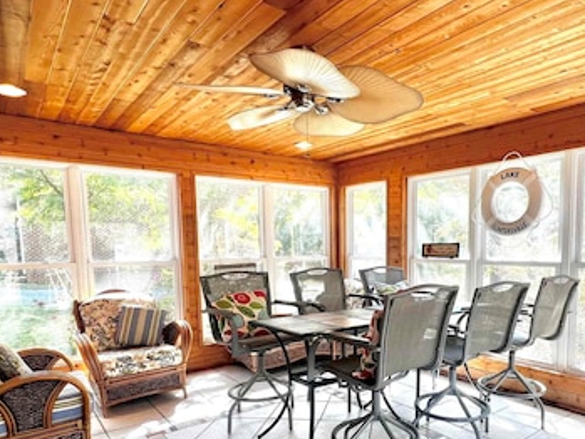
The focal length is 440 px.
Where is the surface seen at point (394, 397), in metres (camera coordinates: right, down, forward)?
(0.88, 1.53, 3.45)

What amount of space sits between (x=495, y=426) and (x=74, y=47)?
11.5 feet

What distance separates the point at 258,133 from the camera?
4.34 metres

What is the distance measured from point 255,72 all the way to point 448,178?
237cm

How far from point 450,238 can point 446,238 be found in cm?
4

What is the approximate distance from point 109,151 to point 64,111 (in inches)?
22.3

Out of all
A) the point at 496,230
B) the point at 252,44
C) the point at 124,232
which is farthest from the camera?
the point at 124,232

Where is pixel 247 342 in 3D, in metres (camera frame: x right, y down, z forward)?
(-0.30, 0.91, 3.14)

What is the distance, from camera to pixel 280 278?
5.25 m

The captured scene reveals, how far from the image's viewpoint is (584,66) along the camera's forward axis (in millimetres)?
2551

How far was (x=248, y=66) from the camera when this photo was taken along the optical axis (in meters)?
2.78

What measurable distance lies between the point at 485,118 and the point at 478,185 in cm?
64

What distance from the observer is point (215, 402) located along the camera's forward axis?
3.59m

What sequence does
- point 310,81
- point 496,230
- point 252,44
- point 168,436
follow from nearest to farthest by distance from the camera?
point 310,81 < point 252,44 < point 168,436 < point 496,230

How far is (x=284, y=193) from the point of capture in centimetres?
537

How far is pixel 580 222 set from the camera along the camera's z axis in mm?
3209

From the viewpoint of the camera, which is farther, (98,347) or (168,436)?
(98,347)

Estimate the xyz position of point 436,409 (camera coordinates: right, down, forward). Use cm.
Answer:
(117, 153, 317)

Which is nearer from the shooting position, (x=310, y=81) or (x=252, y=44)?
(x=310, y=81)

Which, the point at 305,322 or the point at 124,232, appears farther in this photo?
the point at 124,232

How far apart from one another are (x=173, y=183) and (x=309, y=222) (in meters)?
1.64

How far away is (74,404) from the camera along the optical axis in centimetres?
263

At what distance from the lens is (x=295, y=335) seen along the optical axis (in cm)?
251
